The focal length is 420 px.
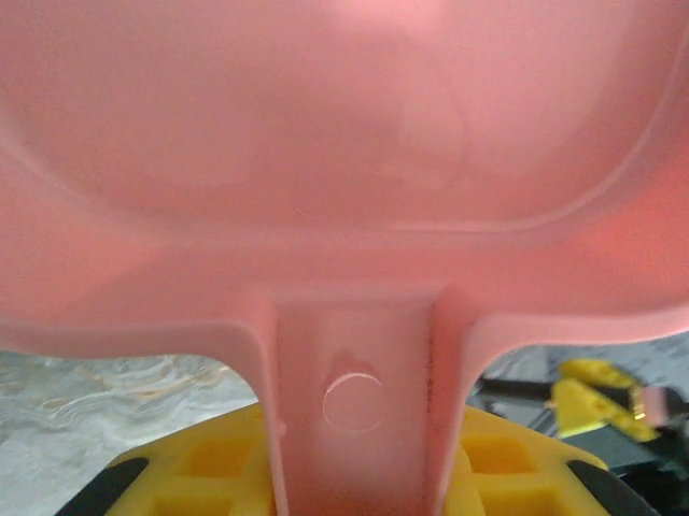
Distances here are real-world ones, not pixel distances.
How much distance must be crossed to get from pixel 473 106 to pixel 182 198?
5.8 cm

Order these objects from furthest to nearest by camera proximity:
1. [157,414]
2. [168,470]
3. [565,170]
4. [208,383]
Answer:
[208,383] → [157,414] → [565,170] → [168,470]

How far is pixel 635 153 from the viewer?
79mm

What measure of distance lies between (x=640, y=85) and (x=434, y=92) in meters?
0.038

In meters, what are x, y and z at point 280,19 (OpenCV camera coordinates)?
(-0.012, -0.041, 0.072)

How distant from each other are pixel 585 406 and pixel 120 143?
1.082 feet

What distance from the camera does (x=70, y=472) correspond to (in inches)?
10.36

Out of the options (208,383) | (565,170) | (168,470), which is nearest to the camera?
(168,470)

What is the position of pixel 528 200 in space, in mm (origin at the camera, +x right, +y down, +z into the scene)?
(35, -11, 82)

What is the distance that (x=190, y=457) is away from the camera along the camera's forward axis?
0.065m

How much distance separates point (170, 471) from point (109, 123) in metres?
0.061

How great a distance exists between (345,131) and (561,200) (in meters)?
0.044

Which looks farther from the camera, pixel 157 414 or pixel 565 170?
pixel 157 414

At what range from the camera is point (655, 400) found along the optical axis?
0.292m

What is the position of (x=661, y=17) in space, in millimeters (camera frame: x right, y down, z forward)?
(55, -42, 74)

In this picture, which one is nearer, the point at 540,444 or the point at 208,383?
the point at 540,444

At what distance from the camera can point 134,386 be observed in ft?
0.949

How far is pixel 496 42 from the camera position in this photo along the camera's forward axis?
0.245ft

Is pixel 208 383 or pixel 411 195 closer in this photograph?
pixel 411 195

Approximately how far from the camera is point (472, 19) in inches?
2.89

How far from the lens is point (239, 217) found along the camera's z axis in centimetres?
8.2

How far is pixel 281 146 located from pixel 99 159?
0.111 ft

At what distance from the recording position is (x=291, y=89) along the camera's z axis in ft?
0.251
